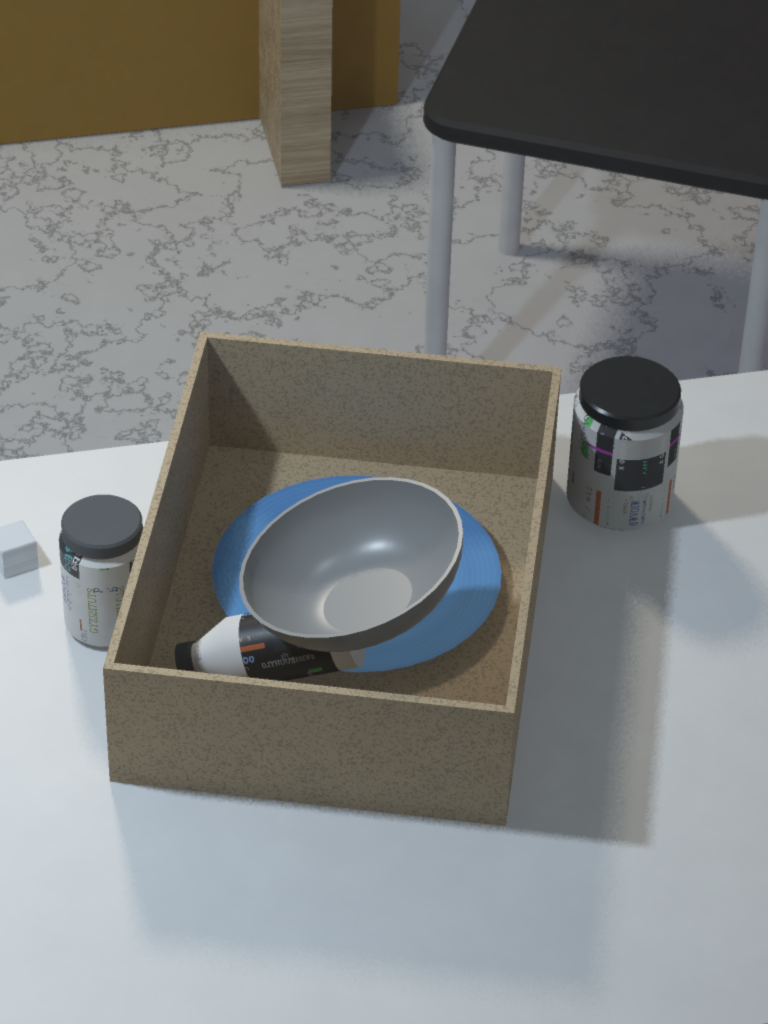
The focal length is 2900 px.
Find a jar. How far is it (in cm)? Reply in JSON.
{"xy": [625, 443], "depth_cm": 234.0}
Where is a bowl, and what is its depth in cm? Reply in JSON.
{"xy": [353, 564], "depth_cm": 223.2}
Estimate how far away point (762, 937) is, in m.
2.086
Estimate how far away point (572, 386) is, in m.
3.641
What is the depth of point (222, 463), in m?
2.458
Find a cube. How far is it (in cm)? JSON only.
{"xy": [17, 549], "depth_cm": 233.6}
